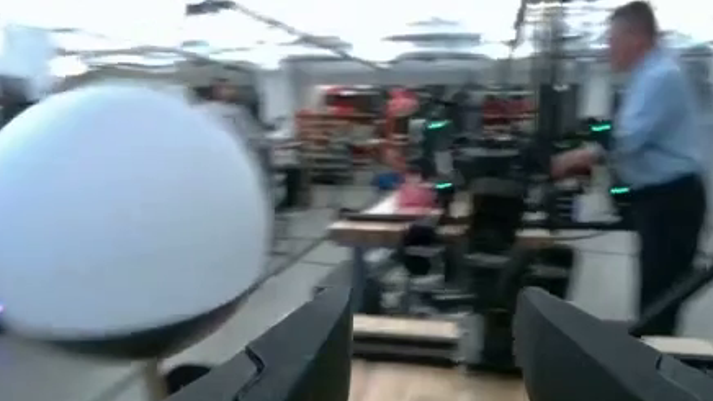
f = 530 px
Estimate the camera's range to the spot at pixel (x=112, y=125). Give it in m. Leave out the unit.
0.350

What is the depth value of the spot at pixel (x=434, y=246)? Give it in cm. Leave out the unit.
59.6

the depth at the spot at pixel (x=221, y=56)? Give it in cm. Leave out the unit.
550.9

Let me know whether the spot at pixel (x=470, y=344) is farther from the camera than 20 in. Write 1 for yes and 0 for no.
1

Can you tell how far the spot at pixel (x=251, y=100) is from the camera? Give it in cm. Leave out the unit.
560.0

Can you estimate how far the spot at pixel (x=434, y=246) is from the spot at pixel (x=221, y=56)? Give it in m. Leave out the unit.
5.333

